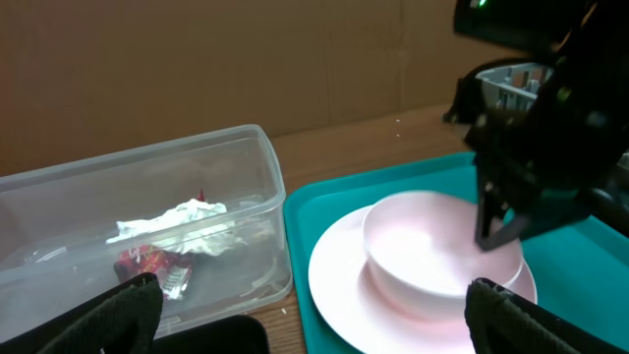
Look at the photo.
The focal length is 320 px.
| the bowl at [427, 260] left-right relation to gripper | right |
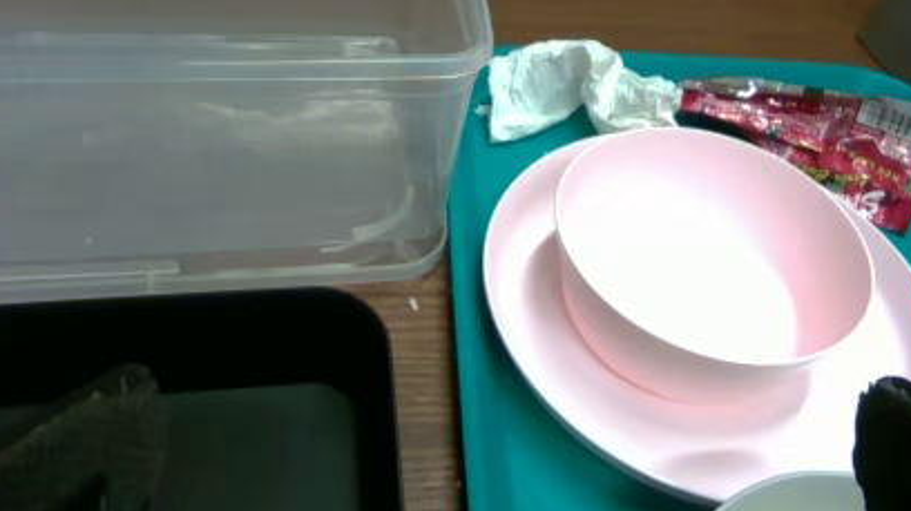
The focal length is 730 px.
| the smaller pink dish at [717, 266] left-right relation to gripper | right |
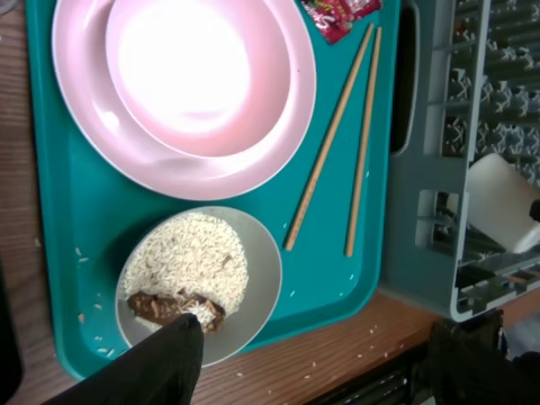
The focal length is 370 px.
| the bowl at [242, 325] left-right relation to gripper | left |
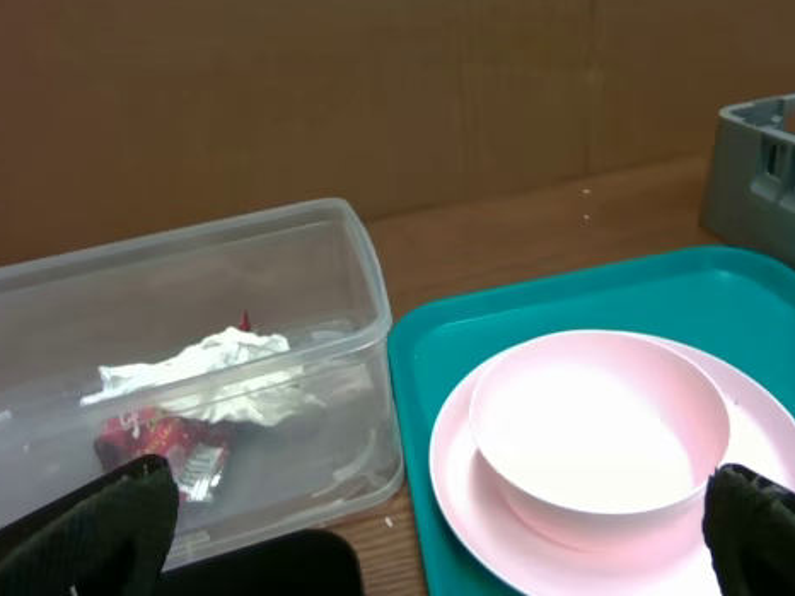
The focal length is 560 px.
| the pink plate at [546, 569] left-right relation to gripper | right |
